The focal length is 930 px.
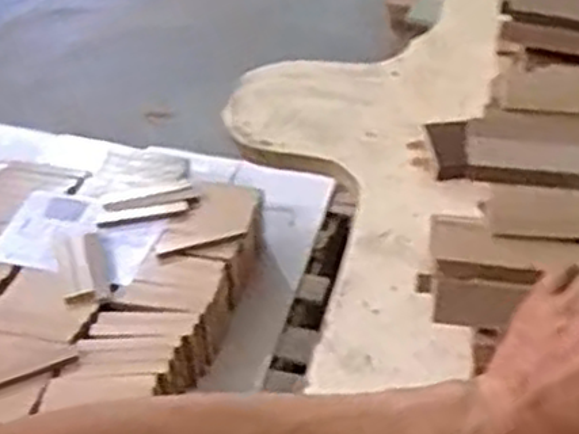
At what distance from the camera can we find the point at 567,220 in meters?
0.583

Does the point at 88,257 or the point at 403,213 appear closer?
the point at 403,213

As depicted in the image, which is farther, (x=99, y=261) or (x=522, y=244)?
(x=99, y=261)

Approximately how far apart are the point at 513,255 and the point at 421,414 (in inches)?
6.42

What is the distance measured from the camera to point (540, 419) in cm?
44.8

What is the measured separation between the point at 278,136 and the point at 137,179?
4.270 ft

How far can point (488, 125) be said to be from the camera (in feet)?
2.073

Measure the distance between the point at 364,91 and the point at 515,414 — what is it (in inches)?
17.18

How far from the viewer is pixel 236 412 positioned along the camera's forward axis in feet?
1.438

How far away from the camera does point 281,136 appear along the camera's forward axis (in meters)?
0.785

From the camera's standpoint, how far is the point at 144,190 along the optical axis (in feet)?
6.618

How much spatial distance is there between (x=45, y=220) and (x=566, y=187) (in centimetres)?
148.4

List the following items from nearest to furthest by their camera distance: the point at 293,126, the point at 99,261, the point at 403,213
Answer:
the point at 403,213, the point at 293,126, the point at 99,261

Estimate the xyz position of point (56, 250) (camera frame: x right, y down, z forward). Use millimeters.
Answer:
(-452, 66, 1862)

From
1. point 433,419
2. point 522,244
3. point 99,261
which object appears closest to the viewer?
point 433,419

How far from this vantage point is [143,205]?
197.6cm

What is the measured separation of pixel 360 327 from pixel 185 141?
2.209 m

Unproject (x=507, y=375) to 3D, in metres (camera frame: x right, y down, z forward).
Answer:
(0.112, 0.081, 0.467)

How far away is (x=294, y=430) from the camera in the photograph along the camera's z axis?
441mm

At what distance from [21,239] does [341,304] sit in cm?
135.2

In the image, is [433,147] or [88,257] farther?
[88,257]

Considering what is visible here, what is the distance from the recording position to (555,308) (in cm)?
48.0

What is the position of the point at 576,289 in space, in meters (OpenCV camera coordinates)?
(0.155, 0.039, 0.491)
